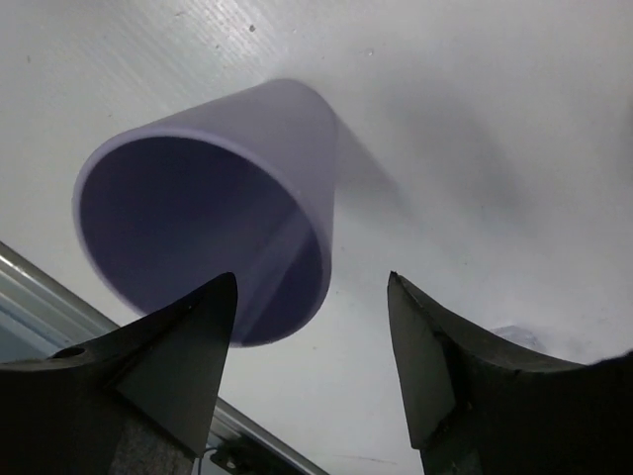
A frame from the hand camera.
**Distance of point (549, 107) from the lens? Report lengths in cm.**
The distance between the lens and point (549, 107) is 20.2 cm.

**How far is point (437, 422) from where the picture was taken? Report lengths in cm.**
Point (437, 422) has a depth from the camera of 8.1 cm.

**What distance separates point (388, 160) from the camera? Report lengths in cm.**
In this image, the depth of point (388, 160) is roughly 23.3 cm.

**Which one is farther, camera-wise: point (549, 360) or point (452, 309)?**
Out of point (549, 360) and point (452, 309), the one further from the camera is point (452, 309).

**Report the depth value at point (531, 250). Report lengths in cm.**
The photo places point (531, 250) at a depth of 25.0 cm.

**How far is point (338, 165) from where the picture was taken? Report lengths in cm.**
From where the picture was taken, point (338, 165) is about 23.9 cm away.

